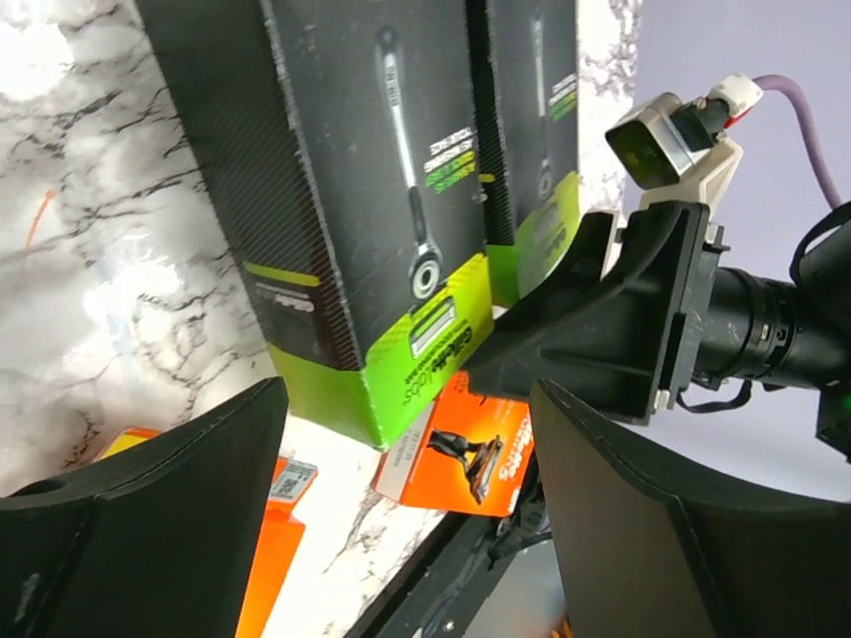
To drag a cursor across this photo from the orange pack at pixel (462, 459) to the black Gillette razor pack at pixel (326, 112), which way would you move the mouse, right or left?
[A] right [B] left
B

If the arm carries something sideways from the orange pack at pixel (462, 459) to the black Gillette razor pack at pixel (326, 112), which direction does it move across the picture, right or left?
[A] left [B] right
A

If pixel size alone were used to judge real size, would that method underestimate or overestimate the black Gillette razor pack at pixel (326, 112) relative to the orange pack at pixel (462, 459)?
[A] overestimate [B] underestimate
A

